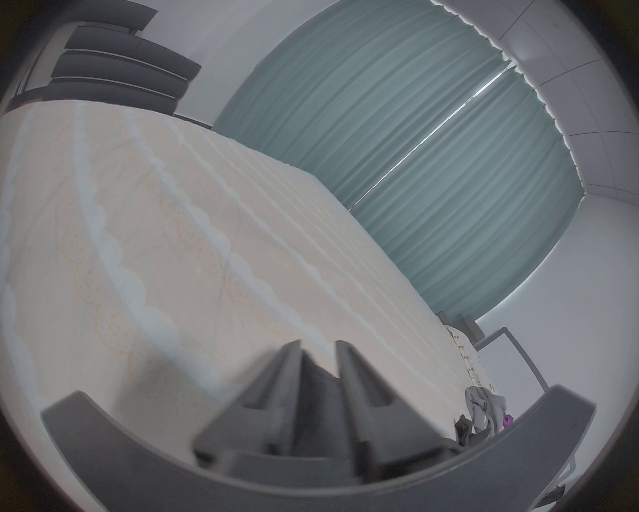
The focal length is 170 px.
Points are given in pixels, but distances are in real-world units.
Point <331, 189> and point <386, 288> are 44.4 inches apart.
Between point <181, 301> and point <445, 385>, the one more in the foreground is point <181, 301>.
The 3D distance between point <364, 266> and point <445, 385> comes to 14.9 inches.
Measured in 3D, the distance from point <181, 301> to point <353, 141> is 59.8 inches.
